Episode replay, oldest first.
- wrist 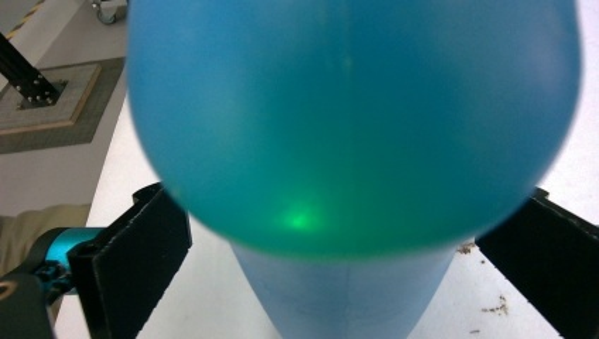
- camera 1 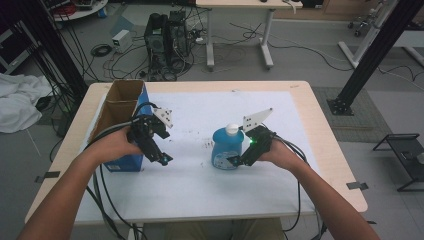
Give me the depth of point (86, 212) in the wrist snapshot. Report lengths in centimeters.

36.5

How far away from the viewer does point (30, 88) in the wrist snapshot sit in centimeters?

141.7

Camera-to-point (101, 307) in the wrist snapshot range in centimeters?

5.9

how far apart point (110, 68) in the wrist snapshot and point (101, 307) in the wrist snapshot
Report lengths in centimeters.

197.8

